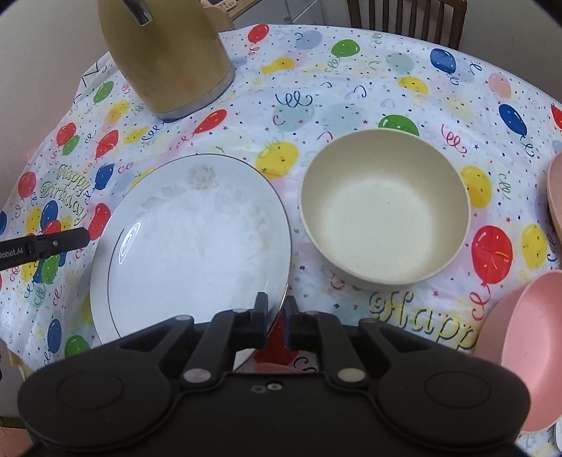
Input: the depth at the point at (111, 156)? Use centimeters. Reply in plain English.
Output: In camera coordinates, the point at (111, 156) has a depth of 30.4 centimeters.
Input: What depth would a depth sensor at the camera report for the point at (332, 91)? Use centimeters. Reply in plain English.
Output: The point at (332, 91) lies at roughly 26.0 centimeters from the camera.
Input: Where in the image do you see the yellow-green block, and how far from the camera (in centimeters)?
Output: The camera can't see the yellow-green block from here.
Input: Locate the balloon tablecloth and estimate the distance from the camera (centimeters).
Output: (316, 81), 27.2 centimeters
